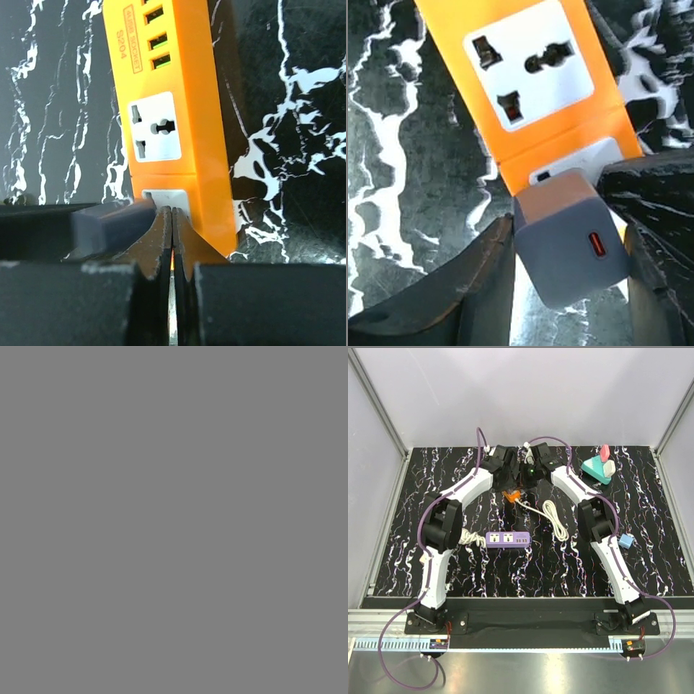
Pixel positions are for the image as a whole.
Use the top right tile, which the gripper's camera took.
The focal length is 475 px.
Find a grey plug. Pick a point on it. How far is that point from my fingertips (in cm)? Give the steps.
Where the fingertips would meet: pixel (574, 233), depth ≈ 14.9 cm
Grey plug: pixel (569, 236), depth ≈ 13.1 cm
Forward = object depth − fingertip depth = 13.1 − 14.9 = -1.8 cm
Right of the fingertips ≈ -0.1 cm
Down from the fingertips ≈ -0.2 cm
Straight-line distance = √(forward² + right² + down²) = √((-1.8)² + (-0.1)² + (-0.2)²) = 1.8 cm
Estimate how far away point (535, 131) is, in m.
0.159
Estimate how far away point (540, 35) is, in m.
0.151
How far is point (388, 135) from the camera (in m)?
0.179
